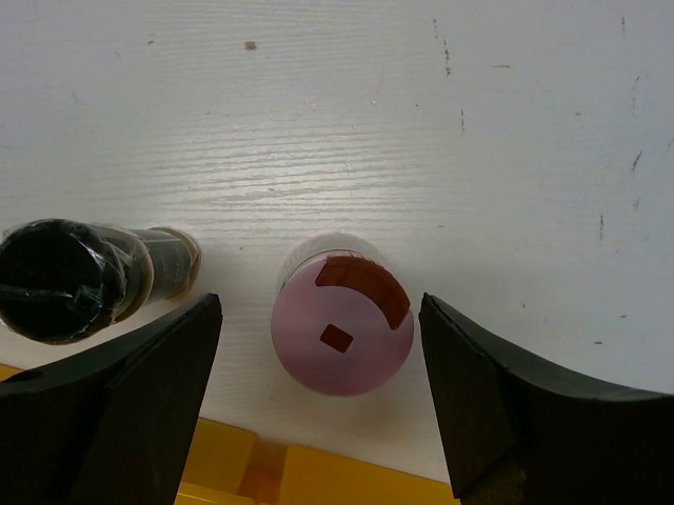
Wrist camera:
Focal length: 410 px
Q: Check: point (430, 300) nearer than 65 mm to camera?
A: no
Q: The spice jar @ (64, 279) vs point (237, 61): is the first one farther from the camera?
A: no
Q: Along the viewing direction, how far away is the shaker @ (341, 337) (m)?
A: About 0.133 m.
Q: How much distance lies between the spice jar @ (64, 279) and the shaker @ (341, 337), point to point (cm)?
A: About 9.0 cm apart.
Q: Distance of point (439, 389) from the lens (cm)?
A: Approximately 12.2 cm.
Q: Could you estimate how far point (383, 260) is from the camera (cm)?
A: The camera is 24.0 cm from point (383, 260).
